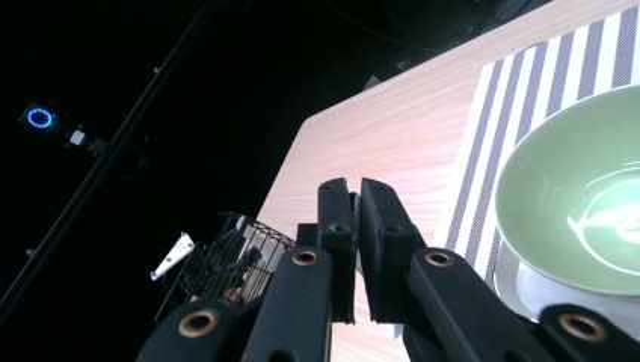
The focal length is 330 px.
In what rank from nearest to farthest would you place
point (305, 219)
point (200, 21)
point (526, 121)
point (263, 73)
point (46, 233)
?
point (526, 121)
point (305, 219)
point (46, 233)
point (200, 21)
point (263, 73)

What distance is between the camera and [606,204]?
211 millimetres

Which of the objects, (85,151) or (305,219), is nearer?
(305,219)

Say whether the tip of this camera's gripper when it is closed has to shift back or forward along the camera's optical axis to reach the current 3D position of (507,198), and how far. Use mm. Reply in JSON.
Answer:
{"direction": "forward", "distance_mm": 104}

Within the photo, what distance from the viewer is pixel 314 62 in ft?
5.112

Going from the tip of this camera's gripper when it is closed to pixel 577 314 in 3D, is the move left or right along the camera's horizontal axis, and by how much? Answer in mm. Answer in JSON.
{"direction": "right", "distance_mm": 34}

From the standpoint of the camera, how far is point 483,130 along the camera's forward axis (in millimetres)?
347

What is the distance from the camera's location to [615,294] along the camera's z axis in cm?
14.9

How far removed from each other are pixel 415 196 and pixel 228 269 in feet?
1.025

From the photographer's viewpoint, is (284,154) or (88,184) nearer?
(88,184)

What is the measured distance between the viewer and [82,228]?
1.055 m

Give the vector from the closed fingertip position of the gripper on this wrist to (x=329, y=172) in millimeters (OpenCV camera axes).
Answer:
(9, -21, 470)

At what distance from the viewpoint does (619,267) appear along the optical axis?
18.9 cm

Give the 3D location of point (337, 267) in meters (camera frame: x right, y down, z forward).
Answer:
(0.004, 0.021, 0.078)

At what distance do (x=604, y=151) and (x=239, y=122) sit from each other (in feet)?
4.217

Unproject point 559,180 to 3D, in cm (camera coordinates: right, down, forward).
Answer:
(16.2, 0.0, 22.1)

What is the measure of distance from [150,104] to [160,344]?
49.84 inches

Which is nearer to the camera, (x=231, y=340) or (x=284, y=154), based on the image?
(x=231, y=340)

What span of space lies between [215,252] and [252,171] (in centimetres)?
85.5

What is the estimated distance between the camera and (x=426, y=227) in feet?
1.122

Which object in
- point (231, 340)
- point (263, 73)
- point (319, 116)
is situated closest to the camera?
point (231, 340)

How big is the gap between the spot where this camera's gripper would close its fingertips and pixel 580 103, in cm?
18.4

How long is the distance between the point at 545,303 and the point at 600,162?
0.331ft

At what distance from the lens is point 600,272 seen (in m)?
0.189

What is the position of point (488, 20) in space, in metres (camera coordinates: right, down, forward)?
(0.798, -0.760, 1.541)

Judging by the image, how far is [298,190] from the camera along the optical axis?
0.648 metres

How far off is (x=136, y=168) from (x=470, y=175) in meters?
1.143
